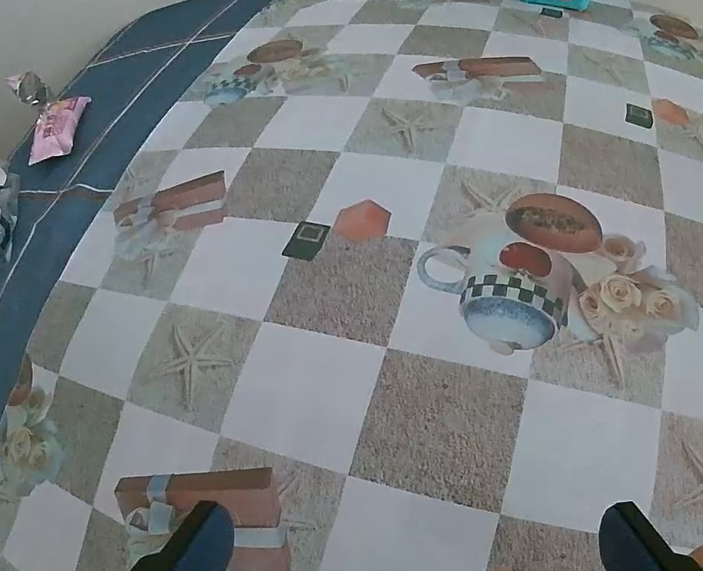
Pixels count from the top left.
Query: How much farther into the scene does the spot at 103,466 lie than the spot at 533,505?
A: 0.026 m B: 0.049 m C: 0.091 m
Result: B
Query: What's the depth of the spot at 60,414 in this frame?
A: 0.054 m B: 0.111 m C: 0.231 m D: 0.026 m
Result: C
Query: Give me the depth of the spot at 360,376.
A: 0.204 m B: 0.130 m
Result: A
Query: Find the distance between the spot at 363,27 and the camera.
A: 0.377 m B: 0.246 m C: 0.160 m
Result: A
Query: Find the distance between the spot at 360,376 and the spot at 533,505.
A: 0.094 m B: 0.045 m
Result: A
